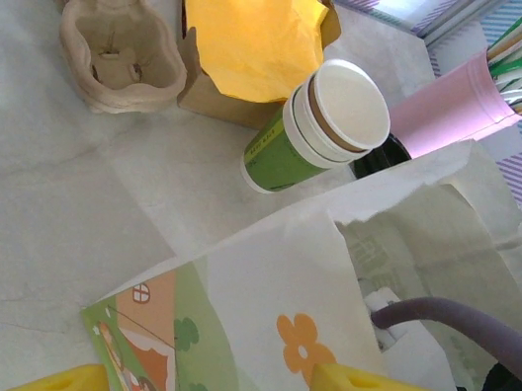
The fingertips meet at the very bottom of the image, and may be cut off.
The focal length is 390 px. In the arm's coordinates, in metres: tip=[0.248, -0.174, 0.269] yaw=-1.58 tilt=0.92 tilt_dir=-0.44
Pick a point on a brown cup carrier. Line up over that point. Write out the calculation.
Brown cup carrier: pixel (120, 51)
Going straight down, the gripper lands at: (50, 382)
Error right in the picture ≈ 0.022 m
Error up in the picture ≈ 0.311 m
Picture right, in the arm's axes = (cos(yaw), sin(yaw)) = (cos(-1.58), sin(-1.58)) = (-0.009, -1.000)
Picture up, in the arm's axes = (-sin(yaw), cos(yaw)) = (1.000, -0.009)
Move = error right × picture right + error up × picture up = 0.022 × (-0.009, -1.000) + 0.311 × (1.000, -0.009) = (0.311, -0.025) m
Goal = tip + move = (0.248, -0.174) + (0.311, -0.025) = (0.559, -0.199) m
Distance to move = √(0.311² + (-0.025)²) = 0.312 m
Lined up already (within 0.02 m)? 0.312 ≥ 0.02, so no
